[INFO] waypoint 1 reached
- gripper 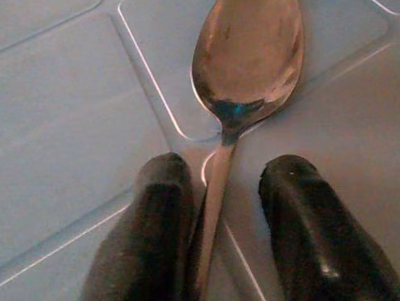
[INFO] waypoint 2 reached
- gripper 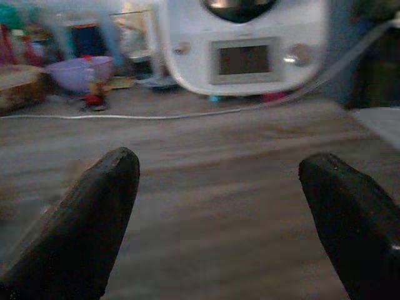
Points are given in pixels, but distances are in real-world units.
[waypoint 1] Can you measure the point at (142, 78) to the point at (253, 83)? I get 4 centimetres.
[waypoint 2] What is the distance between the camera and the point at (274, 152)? Around 29 centimetres.
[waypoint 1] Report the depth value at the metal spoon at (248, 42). About 13 centimetres from the camera.
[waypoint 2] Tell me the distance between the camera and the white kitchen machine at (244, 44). Its depth is about 43 centimetres.
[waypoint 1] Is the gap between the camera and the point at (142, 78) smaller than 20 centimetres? yep
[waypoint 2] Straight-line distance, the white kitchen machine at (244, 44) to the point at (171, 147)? Just about 23 centimetres.
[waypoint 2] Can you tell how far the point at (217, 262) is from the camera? 17 centimetres or so.
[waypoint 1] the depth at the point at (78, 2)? That's 17 centimetres.
